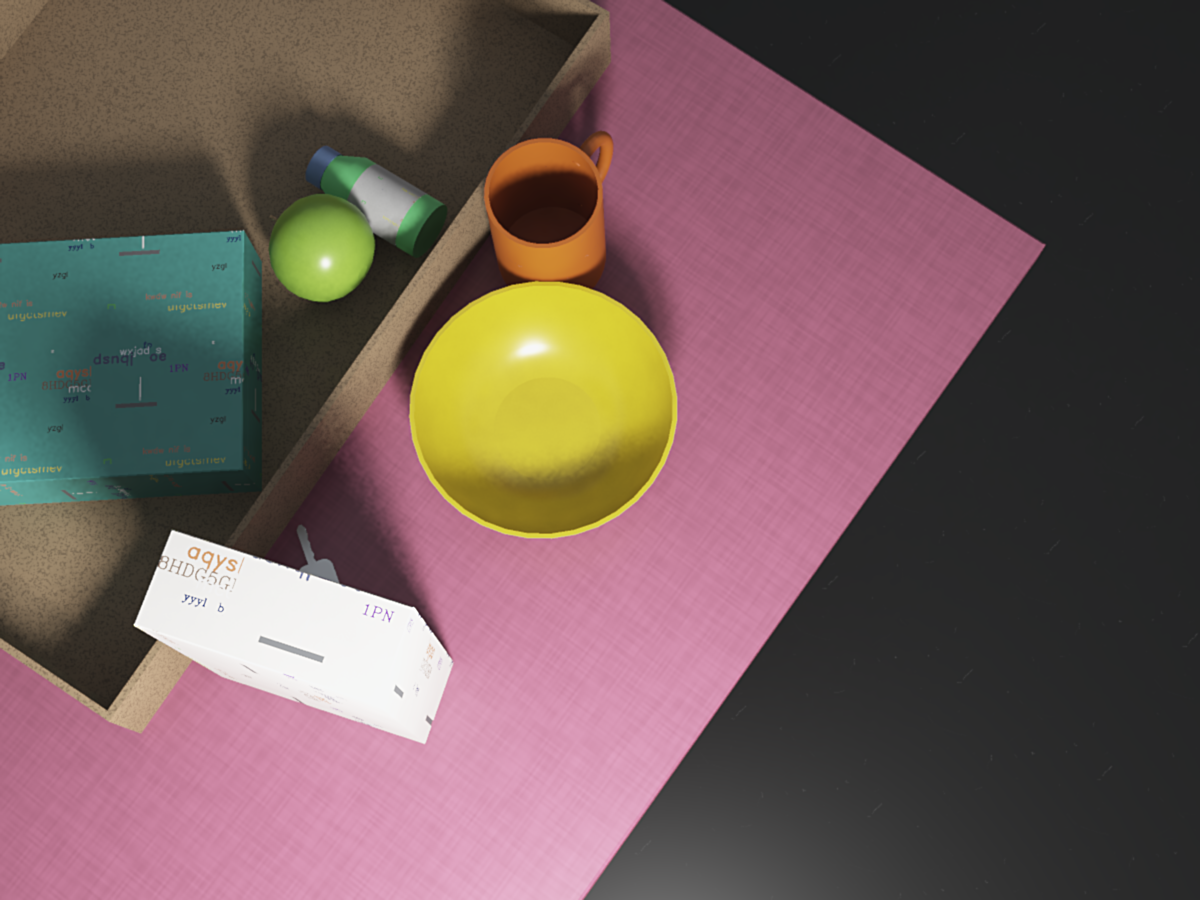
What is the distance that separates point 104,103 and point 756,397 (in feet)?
1.775

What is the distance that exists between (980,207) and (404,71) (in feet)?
1.456

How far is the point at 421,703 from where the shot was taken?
44.15 inches

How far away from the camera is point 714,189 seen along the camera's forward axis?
4.233 feet

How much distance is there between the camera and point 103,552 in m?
1.225

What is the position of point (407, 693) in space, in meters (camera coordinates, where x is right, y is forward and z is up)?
(-0.117, 1.058, -0.148)

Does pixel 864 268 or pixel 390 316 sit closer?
pixel 390 316

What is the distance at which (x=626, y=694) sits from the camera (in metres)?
1.194

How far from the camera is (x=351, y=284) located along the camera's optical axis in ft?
4.032

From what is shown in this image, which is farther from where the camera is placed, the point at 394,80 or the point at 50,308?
the point at 394,80

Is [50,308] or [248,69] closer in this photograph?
[50,308]

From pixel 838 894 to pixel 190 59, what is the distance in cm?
121.0

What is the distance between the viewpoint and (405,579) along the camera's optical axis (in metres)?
1.218

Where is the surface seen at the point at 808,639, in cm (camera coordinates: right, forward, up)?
(25.0, 208.2, -22.7)

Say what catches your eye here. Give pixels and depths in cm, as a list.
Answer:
- bottle (380,199): 124.3 cm
- bowl (543,409): 124.4 cm

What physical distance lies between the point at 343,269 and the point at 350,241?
20 millimetres

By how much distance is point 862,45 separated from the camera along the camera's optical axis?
2285 millimetres

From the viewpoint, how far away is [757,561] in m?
1.216
